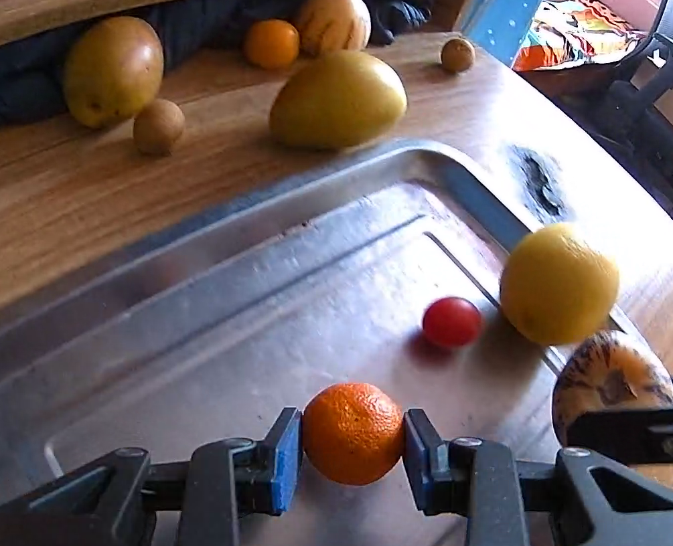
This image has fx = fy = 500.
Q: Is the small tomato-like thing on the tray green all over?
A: No, it's red.
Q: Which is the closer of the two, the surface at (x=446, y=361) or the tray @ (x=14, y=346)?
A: The tray @ (x=14, y=346).
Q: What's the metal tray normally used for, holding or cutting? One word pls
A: Holding
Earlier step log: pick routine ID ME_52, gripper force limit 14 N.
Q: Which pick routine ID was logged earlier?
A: Routine ID ME_52
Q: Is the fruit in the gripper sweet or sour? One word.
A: Unknown
